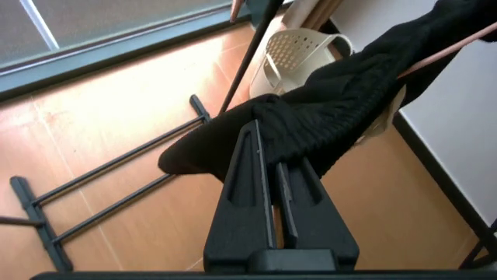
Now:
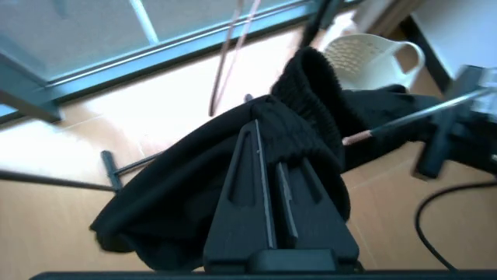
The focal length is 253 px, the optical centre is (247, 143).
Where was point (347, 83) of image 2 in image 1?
[287, 80]
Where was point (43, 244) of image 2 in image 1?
out of view
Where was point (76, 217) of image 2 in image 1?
out of view
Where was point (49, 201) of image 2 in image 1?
out of view
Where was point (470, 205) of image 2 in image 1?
[401, 178]
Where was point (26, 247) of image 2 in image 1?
out of view
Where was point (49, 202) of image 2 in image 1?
out of view
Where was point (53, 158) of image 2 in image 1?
out of view
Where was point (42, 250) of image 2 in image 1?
out of view
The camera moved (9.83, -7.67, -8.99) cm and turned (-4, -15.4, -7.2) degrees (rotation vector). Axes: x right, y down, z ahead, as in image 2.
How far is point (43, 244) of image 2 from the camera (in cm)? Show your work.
Match in image 1: out of view, so can't triangulate
Depth ≈ 109.8 cm
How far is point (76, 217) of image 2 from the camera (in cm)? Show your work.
Match in image 1: out of view, so can't triangulate
Depth ≈ 113.2 cm
